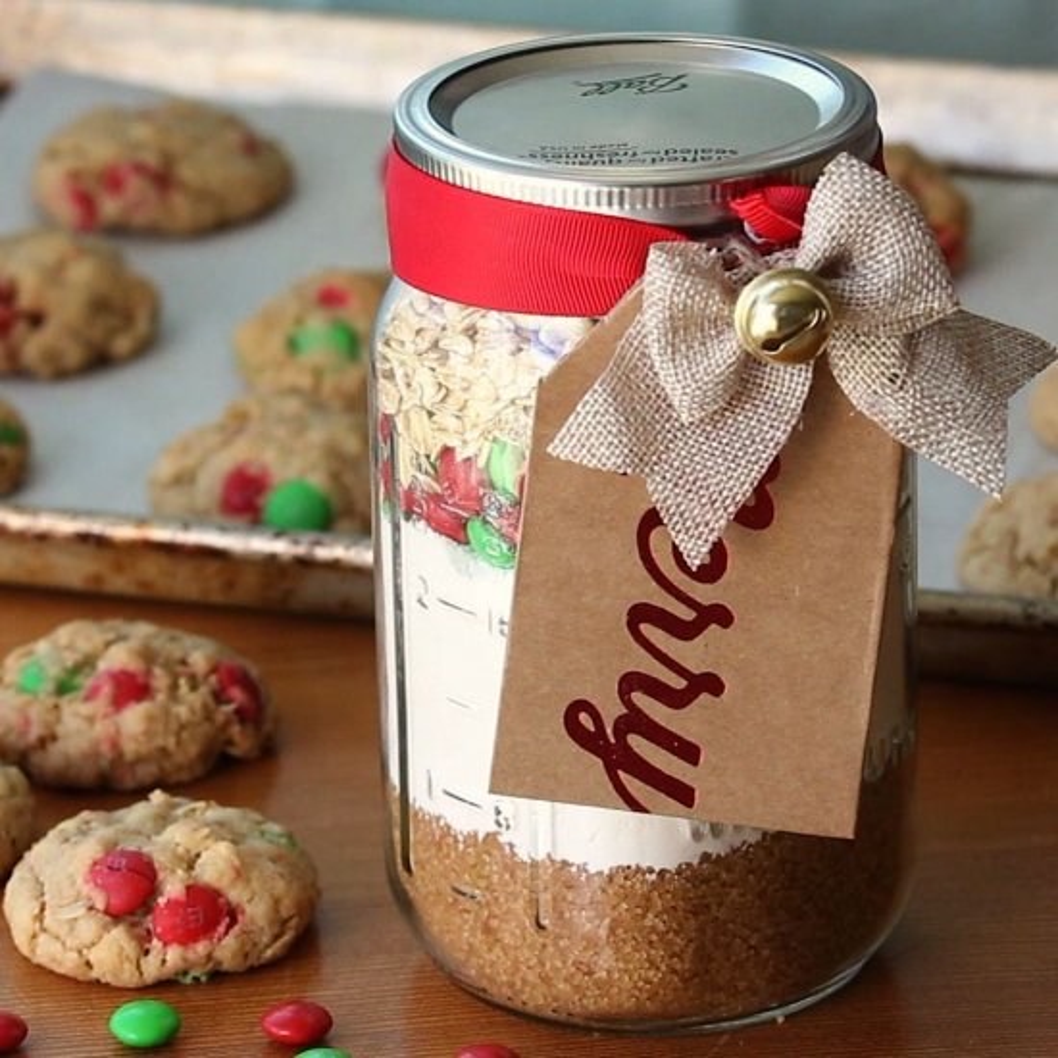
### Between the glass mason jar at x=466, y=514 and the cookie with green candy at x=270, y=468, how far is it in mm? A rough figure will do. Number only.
230

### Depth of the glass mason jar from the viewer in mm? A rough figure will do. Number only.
589

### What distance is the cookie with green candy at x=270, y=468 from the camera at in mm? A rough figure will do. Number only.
813

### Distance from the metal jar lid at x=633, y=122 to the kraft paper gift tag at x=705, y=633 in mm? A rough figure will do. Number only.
89

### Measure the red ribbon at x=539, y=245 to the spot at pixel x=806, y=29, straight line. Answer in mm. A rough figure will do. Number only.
638

